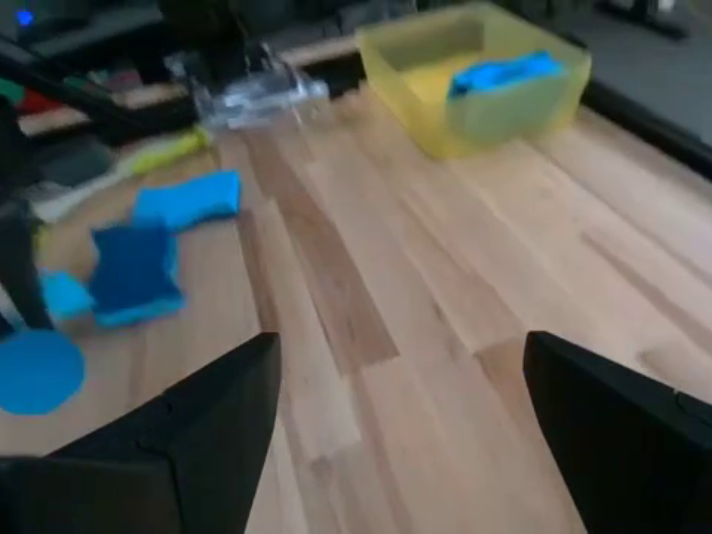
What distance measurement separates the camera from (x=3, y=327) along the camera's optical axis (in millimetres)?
271

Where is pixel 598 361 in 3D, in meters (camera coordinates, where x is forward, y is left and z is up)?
(0.088, -0.045, -0.017)

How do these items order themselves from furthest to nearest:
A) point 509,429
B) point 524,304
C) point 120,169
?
point 120,169, point 524,304, point 509,429

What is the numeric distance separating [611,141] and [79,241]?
54.8cm

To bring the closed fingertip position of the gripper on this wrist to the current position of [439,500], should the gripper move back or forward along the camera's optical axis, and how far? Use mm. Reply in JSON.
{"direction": "forward", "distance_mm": 149}

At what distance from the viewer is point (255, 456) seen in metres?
0.09

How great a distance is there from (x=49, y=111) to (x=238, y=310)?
0.58 meters

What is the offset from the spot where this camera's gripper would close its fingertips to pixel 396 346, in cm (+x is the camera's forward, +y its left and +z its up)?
(22.7, -1.6, -3.7)

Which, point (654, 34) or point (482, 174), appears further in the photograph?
point (654, 34)

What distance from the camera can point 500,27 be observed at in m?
0.61

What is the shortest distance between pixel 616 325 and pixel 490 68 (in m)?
0.30

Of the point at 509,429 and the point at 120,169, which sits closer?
the point at 509,429

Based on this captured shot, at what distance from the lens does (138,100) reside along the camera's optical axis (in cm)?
72.9

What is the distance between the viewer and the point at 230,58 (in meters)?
0.60

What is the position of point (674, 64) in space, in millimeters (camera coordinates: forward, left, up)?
(2405, -1635, 1041)

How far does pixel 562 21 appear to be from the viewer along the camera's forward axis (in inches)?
118.49

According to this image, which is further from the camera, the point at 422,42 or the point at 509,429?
the point at 422,42

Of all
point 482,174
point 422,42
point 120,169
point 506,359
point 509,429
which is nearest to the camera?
point 509,429

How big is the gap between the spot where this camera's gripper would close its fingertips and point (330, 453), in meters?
0.20

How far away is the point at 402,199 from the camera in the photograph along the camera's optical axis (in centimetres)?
45.9

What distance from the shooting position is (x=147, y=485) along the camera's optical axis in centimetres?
5.3

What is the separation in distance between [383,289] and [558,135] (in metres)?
0.28

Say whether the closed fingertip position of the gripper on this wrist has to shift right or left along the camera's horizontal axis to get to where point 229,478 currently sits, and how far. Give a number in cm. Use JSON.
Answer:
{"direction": "left", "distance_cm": 3.3}

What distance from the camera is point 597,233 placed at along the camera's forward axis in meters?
0.39

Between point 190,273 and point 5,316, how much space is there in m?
0.15

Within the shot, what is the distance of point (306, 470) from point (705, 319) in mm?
279

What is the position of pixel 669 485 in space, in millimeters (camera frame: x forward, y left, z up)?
(63, -42, -29)
